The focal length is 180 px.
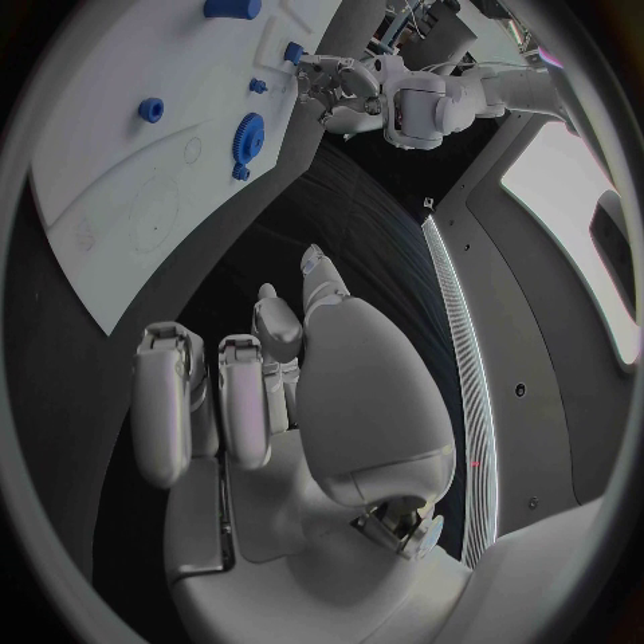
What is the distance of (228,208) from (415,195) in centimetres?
308.9

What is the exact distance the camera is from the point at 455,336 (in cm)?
138.5

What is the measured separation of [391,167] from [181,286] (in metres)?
2.976

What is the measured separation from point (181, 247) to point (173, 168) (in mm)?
102

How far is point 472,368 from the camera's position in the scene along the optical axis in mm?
1111

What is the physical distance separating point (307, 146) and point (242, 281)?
42.2cm

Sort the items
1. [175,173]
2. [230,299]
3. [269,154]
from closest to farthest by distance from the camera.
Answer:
[175,173]
[269,154]
[230,299]

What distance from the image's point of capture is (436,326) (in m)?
1.310

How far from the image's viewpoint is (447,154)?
1.945 metres

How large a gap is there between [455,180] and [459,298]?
200.9 cm

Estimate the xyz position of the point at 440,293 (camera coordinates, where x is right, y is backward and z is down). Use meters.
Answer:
(1.380, -1.726, -0.254)

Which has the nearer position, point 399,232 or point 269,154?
point 269,154

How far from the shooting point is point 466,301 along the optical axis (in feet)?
4.566

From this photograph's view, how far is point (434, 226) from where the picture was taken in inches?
89.89

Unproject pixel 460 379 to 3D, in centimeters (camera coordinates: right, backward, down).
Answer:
(118.5, -117.9, 37.8)

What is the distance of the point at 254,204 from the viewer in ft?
1.193

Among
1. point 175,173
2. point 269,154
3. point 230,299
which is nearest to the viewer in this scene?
point 175,173

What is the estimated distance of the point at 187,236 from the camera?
195 millimetres

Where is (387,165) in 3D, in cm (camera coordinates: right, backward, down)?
(104.5, -218.9, -185.4)

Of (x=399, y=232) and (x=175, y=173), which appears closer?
(x=175, y=173)

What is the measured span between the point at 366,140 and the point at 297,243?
232.9 cm

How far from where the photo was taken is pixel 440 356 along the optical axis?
1.153 meters

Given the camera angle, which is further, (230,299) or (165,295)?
(230,299)
